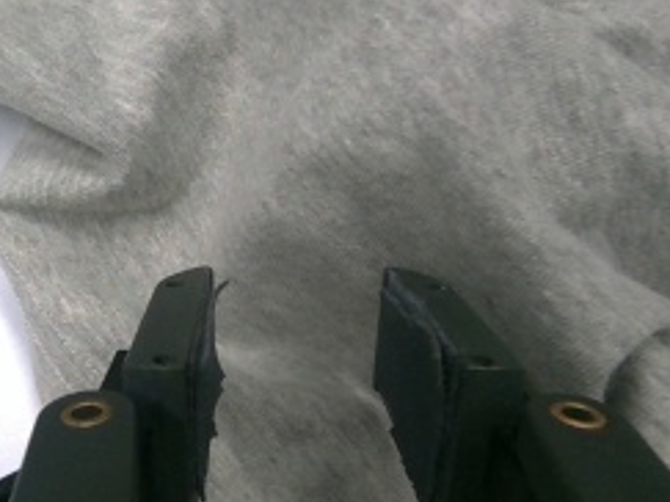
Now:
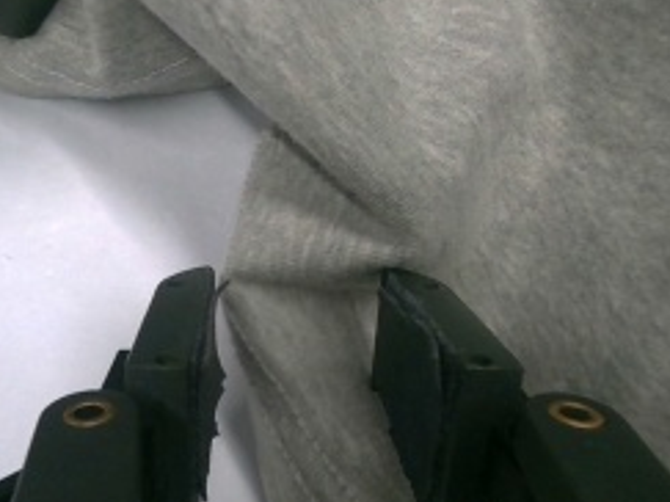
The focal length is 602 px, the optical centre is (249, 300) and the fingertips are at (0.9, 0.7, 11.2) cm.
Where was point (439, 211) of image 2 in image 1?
[136, 151]
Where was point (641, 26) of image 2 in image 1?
out of view
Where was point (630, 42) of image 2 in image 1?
out of view
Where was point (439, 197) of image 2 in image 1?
[133, 140]
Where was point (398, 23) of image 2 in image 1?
[105, 16]
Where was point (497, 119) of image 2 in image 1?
[183, 73]
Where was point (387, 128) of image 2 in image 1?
[85, 96]
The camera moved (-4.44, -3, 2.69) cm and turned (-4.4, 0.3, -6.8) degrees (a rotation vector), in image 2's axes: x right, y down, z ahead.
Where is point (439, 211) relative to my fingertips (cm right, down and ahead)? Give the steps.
Match in image 1: (136, 151)
Lens distortion: small
Corrected for the turn = (136, 151) rotated by (4.4, -0.3, 6.8) degrees = (152, 88)
Disparity in x = 152 - 439 = -287 px
Pixels from centre = 152 - 249 = -97 px
Depth = (focal length * move right - pixels from centre * move ahead) / disparity = (602 * (-4.44) - (-97) * 2.69) / (-287) = (-2672.88 - (-260.93)) / (-287) = -2411.95 / (-287) = 8.4 cm
Right of the camera = (x - centre x) * depth / focal length = (439 - 249) * 8.4 / 602 = 2.7 cm
Down from the camera = (y - centre y) * depth / focal length = (211 - 300) * 8.4 / 602 = -1.2 cm
Offset = (right, down, depth) - fingertips = (2.7, -1.2, 8.4) - (0.9, 0.7, 11.2) = (1.8, -1.9, -2.8) cm
Between the fingers? no
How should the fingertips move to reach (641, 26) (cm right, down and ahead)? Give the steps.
Match in image 1: out of view, so can't triangulate
Estimated depth: about 9.3 cm
Right of the camera = (x - centre x) * depth / focal length = (641 - 249) * 9.3 / 602 = 6.1 cm
Down from the camera = (y - centre y) * depth / focal length = (26 - 300) * 9.3 / 602 = -4.2 cm
Offset = (right, down, depth) - fingertips = (6.1, -4.2, 9.3) - (0.9, 0.7, 11.2) = (5.2, -4.9, -1.9) cm
Between the fingers? no
